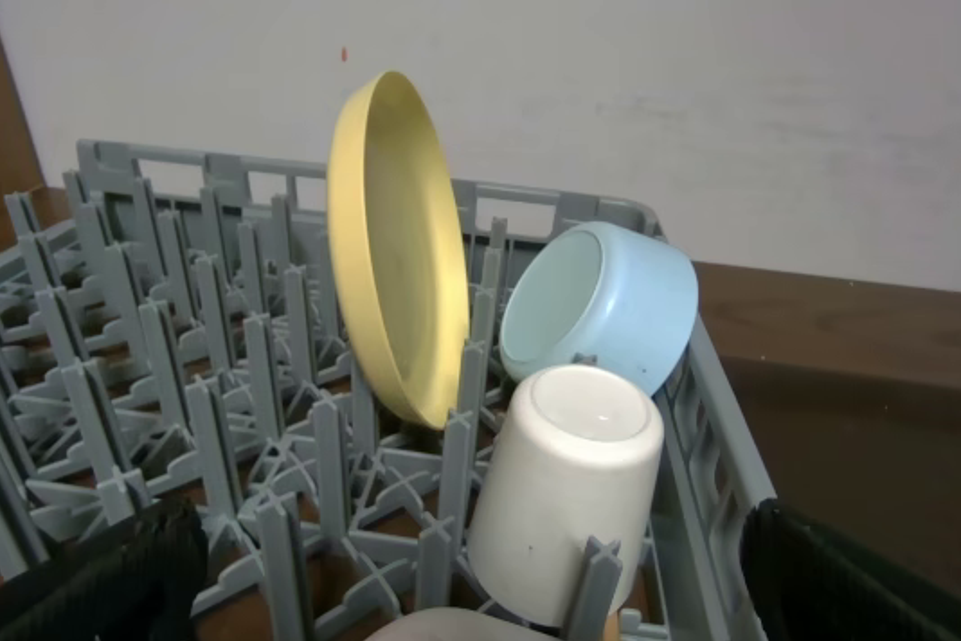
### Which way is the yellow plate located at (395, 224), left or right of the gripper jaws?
For the yellow plate located at (395, 224), it's left.

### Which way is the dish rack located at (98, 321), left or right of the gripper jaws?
For the dish rack located at (98, 321), it's left.

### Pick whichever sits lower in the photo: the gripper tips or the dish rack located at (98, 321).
In the photo, the gripper tips appear lower than the dish rack located at (98, 321).

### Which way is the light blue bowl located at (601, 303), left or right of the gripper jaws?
For the light blue bowl located at (601, 303), it's right.

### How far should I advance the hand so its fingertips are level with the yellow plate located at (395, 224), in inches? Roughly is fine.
Roughly 10 in.

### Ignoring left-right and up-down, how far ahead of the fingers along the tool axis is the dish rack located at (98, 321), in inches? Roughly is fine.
Approximately 12 in.

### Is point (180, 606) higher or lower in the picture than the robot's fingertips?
Point (180, 606) is lower in the picture.

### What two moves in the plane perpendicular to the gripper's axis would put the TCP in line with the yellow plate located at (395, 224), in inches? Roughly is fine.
The in-plane displacement from the gripper axis to the yellow plate located at (395, 224) amounts to 2 in left and 1 in down.

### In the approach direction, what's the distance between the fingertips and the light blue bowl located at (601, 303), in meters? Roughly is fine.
I'd say 0.19 m.

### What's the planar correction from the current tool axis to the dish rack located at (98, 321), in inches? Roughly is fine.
The alignment correction needed for the dish rack located at (98, 321) in the end effector's frame is 10 in left and 4 in down.

